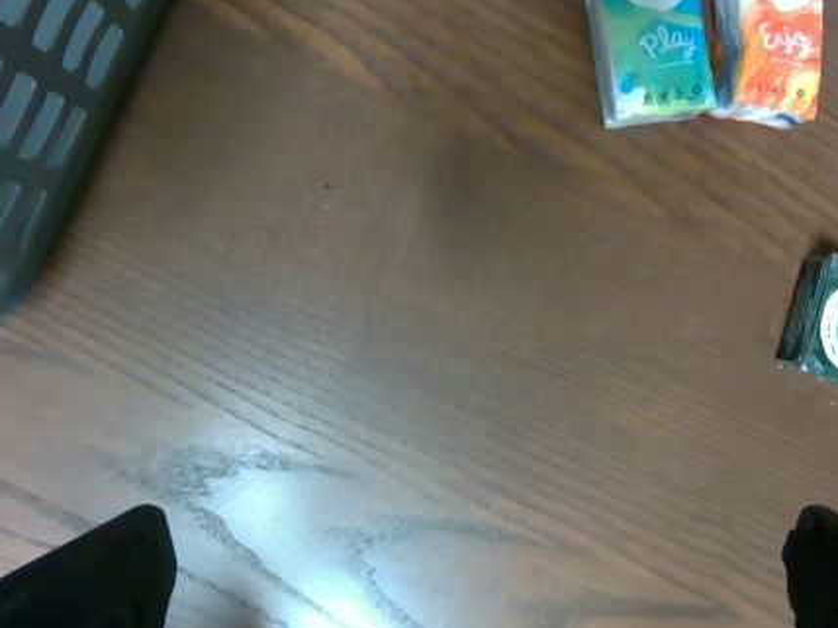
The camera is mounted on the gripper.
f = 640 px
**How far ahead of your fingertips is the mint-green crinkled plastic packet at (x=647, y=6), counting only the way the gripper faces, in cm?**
About 26.4 centimetres.

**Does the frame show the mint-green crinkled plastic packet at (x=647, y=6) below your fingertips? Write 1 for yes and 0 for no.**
0.

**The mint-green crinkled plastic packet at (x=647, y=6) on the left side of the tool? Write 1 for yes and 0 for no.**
0

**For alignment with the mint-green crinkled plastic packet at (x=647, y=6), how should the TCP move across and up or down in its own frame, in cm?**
8.1 centimetres right, then 7.4 centimetres up.

